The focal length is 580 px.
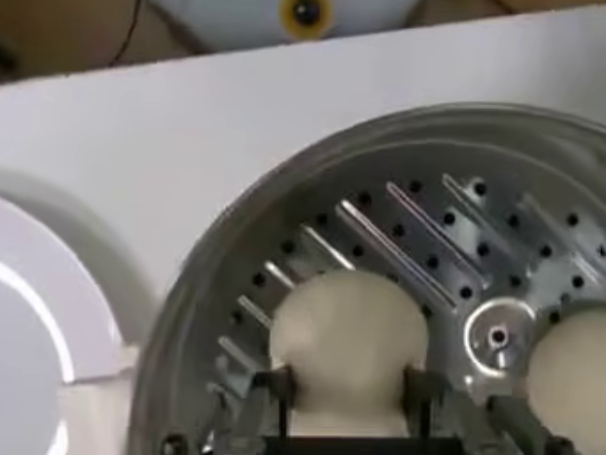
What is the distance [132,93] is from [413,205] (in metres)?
0.247

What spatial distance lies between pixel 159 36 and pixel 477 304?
3.518ft

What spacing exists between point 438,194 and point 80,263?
0.266 metres

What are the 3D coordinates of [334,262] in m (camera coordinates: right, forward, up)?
(0.017, 0.304, -0.018)

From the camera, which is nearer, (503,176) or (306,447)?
(306,447)

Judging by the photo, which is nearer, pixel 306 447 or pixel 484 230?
pixel 306 447

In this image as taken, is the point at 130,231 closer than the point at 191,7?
Yes

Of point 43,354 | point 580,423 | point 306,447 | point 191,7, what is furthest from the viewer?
point 191,7

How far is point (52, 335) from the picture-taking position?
43.7cm

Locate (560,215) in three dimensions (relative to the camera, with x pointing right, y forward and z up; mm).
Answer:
(135, 300, 6)

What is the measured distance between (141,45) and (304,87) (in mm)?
877

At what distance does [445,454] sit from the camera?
0.154 metres

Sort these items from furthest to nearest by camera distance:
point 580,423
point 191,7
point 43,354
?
point 191,7 → point 43,354 → point 580,423

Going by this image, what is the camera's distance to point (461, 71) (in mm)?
447

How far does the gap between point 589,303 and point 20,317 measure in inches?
15.34

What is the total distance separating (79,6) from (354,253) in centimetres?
112.8

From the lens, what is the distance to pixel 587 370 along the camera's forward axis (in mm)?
281

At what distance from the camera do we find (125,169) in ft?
1.448

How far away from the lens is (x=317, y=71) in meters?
0.444

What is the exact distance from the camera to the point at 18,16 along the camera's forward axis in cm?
120.9

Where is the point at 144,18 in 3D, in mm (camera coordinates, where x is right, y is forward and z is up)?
(-323, 1208, 426)

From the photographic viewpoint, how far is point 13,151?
1.441 feet

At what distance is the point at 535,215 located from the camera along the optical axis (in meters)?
0.302
